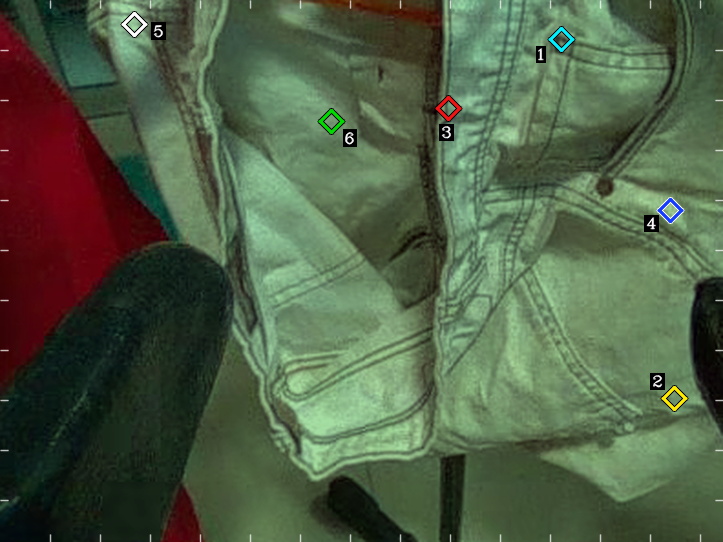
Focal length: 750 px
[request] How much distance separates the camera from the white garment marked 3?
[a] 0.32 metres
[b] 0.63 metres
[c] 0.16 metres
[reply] a
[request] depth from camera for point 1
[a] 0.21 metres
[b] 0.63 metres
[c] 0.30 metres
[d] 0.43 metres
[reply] c
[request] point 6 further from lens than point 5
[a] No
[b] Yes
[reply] b
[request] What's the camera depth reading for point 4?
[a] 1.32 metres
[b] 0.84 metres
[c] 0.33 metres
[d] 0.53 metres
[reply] c
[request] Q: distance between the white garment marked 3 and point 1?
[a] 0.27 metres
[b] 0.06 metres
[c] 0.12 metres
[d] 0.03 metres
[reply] b
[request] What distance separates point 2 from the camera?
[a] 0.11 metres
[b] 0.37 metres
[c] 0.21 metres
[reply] b
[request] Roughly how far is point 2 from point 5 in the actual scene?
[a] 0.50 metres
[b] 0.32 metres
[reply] b
